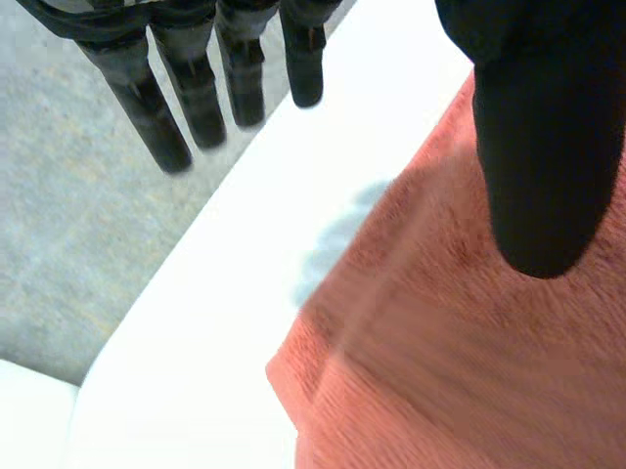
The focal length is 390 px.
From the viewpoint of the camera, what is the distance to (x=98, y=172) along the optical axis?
0.50 meters

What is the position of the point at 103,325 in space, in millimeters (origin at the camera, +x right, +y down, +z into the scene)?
(-296, 124, 536)

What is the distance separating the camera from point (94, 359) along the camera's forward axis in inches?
21.18

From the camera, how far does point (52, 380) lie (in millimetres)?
496

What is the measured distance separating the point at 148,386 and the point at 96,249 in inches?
9.98

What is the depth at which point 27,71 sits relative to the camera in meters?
0.45

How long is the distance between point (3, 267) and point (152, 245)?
0.569 feet

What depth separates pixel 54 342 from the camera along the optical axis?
1.686 ft

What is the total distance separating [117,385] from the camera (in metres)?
0.40

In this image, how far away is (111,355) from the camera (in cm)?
48.5

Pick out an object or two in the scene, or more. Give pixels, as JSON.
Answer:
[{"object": "towel", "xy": [470, 372]}]

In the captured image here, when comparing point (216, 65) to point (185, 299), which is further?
point (216, 65)

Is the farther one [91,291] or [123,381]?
[91,291]

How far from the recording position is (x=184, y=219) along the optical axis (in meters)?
0.55

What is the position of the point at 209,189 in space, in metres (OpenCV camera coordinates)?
(-0.152, -0.071, 0.559)

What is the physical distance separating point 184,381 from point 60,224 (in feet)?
1.06

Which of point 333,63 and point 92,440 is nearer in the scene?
point 92,440

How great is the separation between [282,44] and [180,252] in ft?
1.10
